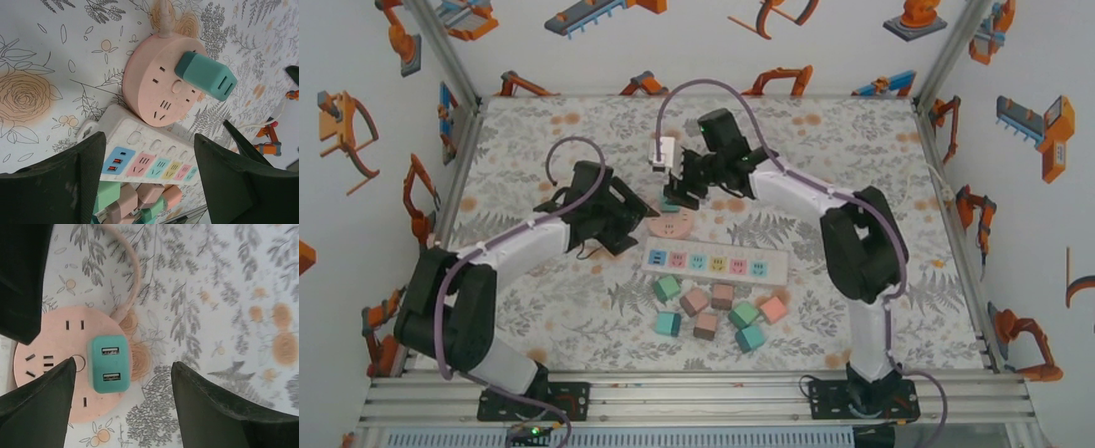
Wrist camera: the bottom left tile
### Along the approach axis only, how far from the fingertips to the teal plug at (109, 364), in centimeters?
1.4 centimeters forward.

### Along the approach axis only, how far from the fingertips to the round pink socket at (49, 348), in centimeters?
4.3 centimeters forward.

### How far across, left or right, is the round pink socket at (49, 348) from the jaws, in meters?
Estimate: 0.062 meters to the left.

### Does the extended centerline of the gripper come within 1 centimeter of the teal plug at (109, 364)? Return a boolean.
false

